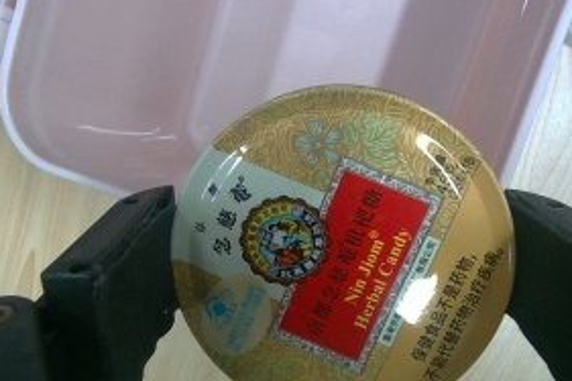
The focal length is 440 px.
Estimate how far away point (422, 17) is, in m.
0.232
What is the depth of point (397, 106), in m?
0.081
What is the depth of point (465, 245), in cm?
8.5
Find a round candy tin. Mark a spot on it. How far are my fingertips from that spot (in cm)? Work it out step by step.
Where the fingertips would meet: pixel (332, 231), depth ≈ 11.4 cm
Round candy tin: pixel (345, 233), depth ≈ 8.6 cm
Ahead = object depth - fingertip depth = 8.6 - 11.4 = -2.8 cm
Right of the fingertips ≈ 0.0 cm
Down from the fingertips ≈ -0.1 cm
Straight-line distance = √(ahead² + right² + down²) = √((-2.8)² + 0.0² + (-0.1)²) = 2.8 cm
